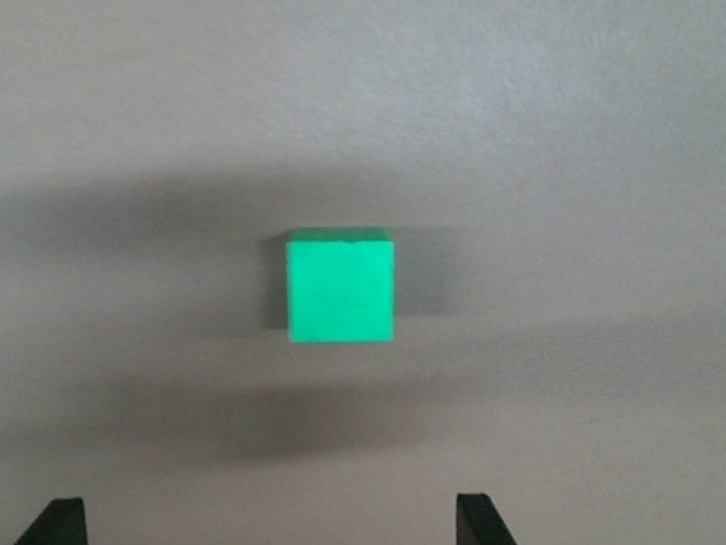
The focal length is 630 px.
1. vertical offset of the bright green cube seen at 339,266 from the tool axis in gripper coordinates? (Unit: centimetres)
6 up
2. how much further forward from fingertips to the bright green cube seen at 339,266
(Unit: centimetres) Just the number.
6
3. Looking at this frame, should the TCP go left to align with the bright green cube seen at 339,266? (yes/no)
no
